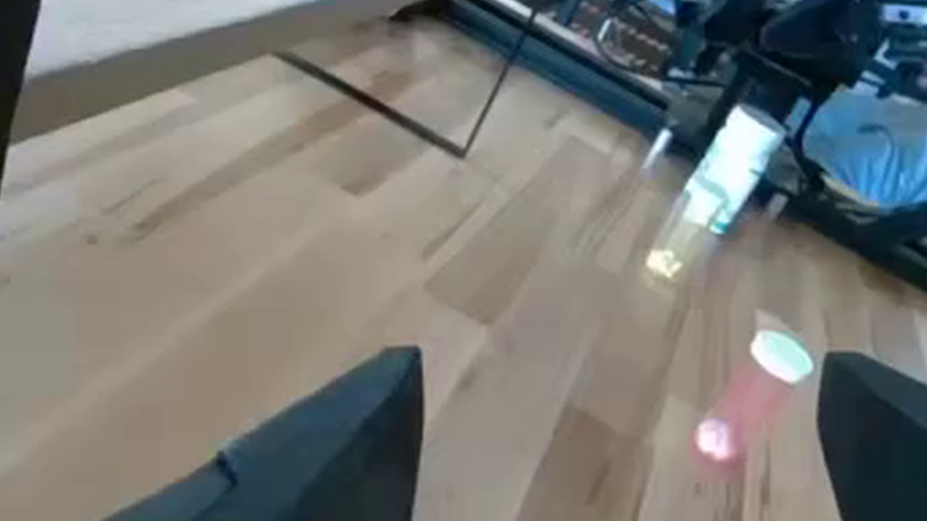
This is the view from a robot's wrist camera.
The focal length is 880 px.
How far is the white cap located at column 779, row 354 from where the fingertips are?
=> About 28cm.
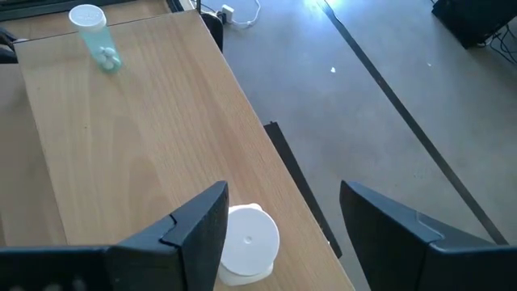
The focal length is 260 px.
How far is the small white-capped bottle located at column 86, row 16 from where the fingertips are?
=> About 23cm.
